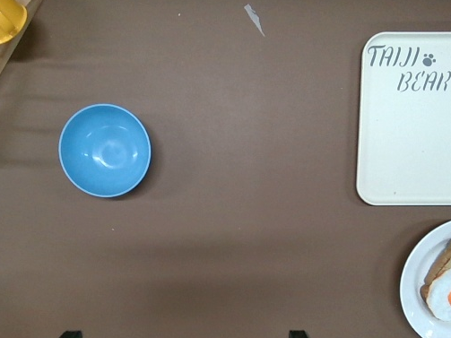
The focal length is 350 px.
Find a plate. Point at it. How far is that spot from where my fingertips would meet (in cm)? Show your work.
Where the fingertips would meet: at (187, 337), depth ≈ 16.4 cm
Plate: at (426, 103), depth ≈ 54.3 cm
Forward = object depth − fingertip depth = 54.3 − 16.4 = 37.9 cm
Right of the fingertips ≈ 35.3 cm
Down from the fingertips ≈ -22.5 cm
Total distance = √(forward² + right² + down²) = √(37.9² + 35.3² + (-22.5)²) = 56.5 cm
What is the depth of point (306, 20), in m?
0.534
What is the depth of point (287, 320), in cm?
58.2
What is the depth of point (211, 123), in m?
0.551
